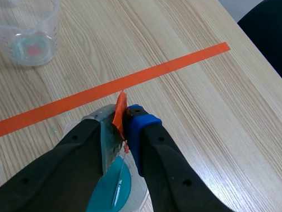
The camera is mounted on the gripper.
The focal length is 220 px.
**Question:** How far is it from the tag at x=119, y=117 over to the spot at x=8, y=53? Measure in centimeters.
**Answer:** 24 cm

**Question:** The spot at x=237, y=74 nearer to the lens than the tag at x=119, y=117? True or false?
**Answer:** False.

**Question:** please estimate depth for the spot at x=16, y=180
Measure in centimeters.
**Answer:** 6 cm.

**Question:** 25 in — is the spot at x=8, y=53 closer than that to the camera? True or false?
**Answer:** True.

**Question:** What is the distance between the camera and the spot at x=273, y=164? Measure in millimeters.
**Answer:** About 334 mm.

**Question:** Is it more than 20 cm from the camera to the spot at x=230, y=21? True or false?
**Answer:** True.

